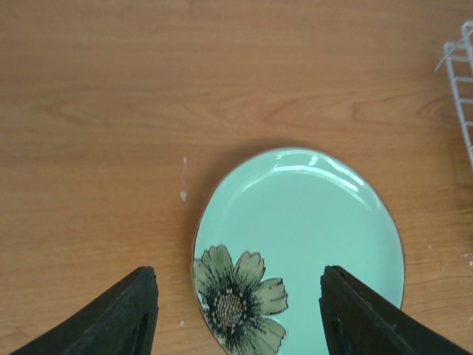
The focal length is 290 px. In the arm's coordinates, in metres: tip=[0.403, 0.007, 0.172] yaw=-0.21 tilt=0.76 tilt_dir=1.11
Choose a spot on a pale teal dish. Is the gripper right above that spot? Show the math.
Pale teal dish: pixel (293, 212)
Going straight down, the gripper lands at: (198, 275)
Offset right in the picture ≈ 0.089 m
Offset up in the picture ≈ 0.055 m
Picture right, in the arm's axes = (cos(yaw), sin(yaw)) = (cos(-0.21), sin(-0.21)) = (0.978, -0.208)
Picture up, in the arm's axes = (-sin(yaw), cos(yaw)) = (0.208, 0.978)
Move = offset right × picture right + offset up × picture up = 0.089 × (0.978, -0.208) + 0.055 × (0.208, 0.978) = (0.098, 0.035) m
Target = tip + move = (0.403, 0.007) + (0.098, 0.035) = (0.501, 0.042) m
Length of the move = √(0.098² + 0.035²) = 0.104 m
Lined up (within 0.02 m)? 0.104 ≥ 0.02, so no
